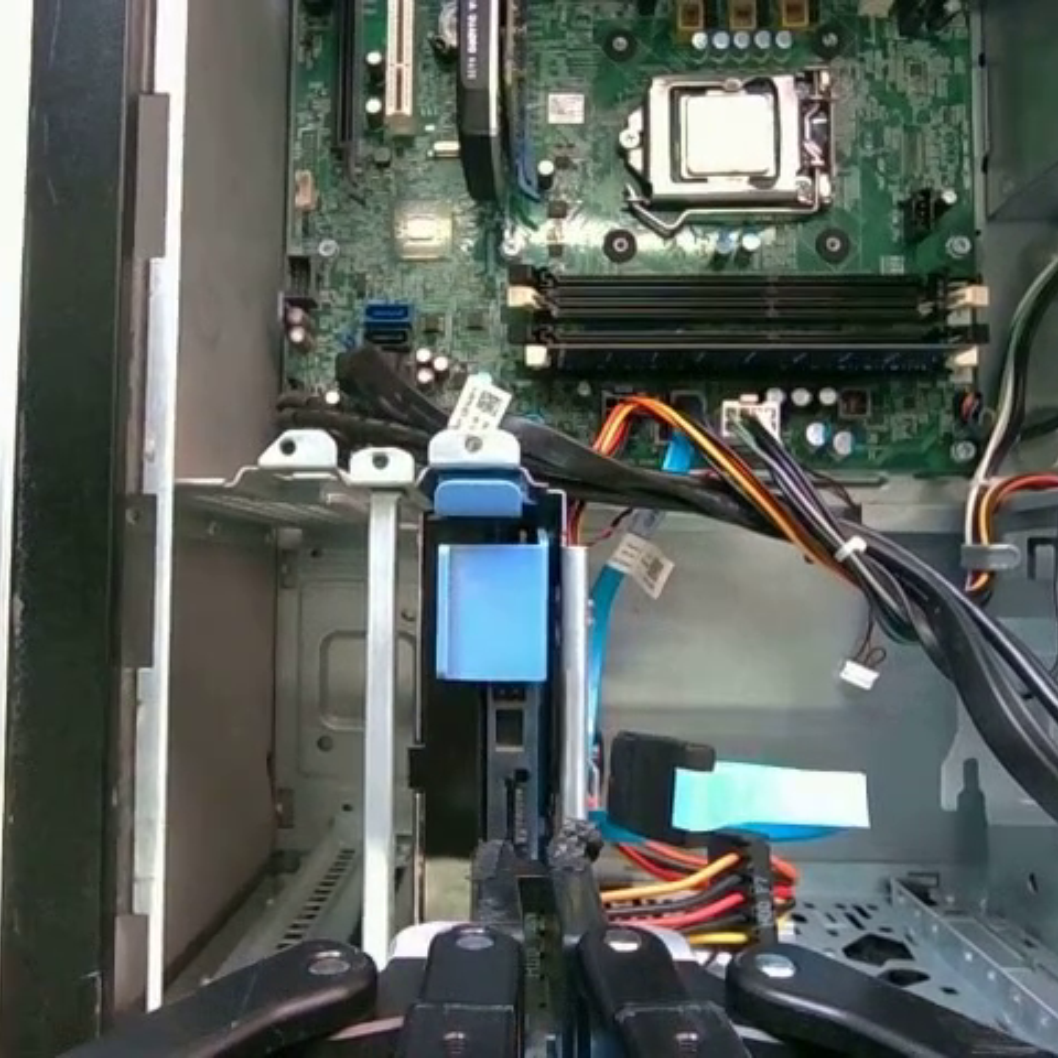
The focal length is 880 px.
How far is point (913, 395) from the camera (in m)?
0.302
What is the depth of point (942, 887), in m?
0.306
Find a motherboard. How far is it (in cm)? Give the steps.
Pixel: (702, 203)
Endpoints: (289, 238), (975, 238)
Size in pixels = 975 − 289 = 686 px
True size ≈ 24.2 cm
Depth = focal length × true size / size in pixels = 880 × 24.2 / 686 = 31.0 cm
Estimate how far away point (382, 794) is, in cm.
16.9
